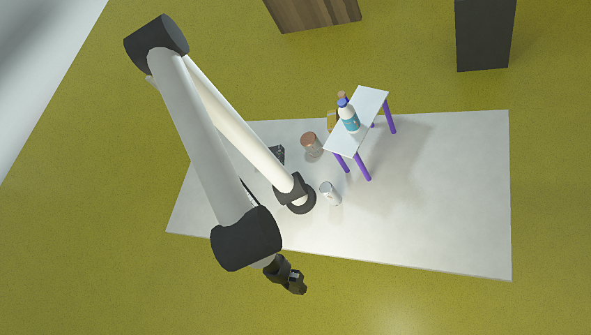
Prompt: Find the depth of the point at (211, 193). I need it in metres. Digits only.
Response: 0.72

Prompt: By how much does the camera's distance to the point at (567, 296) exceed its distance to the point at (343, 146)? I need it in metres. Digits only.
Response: 0.41

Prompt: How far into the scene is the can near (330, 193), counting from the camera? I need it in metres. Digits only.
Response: 1.33

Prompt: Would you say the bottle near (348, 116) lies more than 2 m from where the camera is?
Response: No

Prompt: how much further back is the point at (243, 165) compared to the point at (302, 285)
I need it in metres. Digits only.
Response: 0.81

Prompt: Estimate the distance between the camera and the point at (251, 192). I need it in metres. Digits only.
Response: 1.62

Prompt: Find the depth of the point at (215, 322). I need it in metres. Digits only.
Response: 2.33

